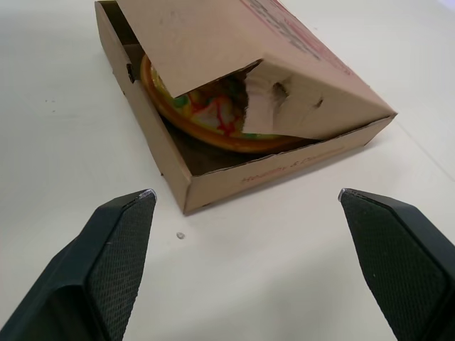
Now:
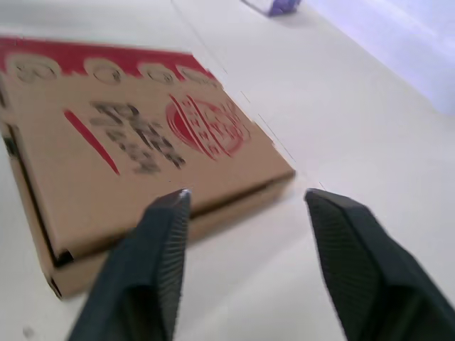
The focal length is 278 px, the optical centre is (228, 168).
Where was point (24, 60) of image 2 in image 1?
out of view
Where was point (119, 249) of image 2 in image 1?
on the gripper
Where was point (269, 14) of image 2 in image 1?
out of view
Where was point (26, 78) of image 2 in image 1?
out of view
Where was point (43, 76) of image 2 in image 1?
out of view
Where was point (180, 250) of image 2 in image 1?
on the gripper
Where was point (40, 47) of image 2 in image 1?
out of view
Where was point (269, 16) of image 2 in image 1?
out of view
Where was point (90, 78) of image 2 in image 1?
out of view
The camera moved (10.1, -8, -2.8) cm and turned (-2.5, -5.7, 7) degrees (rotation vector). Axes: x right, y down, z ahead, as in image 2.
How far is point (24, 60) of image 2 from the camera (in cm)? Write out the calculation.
In image 1: out of view, so can't triangulate
Estimated depth ~ 19.7 cm
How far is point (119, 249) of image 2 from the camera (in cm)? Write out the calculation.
In image 1: it moves with the camera, so can't triangulate
Estimated depth ~ 6.5 cm
